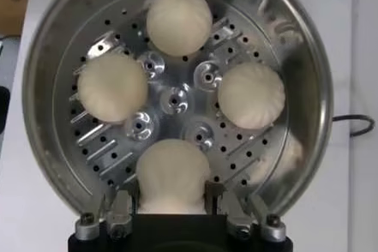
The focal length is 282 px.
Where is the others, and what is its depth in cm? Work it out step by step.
Position in the image: (113, 86)
Opposite edges: (77, 87), (147, 87)
Size in pixels = 147 - 77 = 70 px
Real size ≈ 7.5 cm
Distance from the camera = focal length × real size / size in pixels = 282 × 7.5 / 70 = 30.2 cm
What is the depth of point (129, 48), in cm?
33.8
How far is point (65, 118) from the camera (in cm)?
32.1
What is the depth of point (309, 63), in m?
0.285
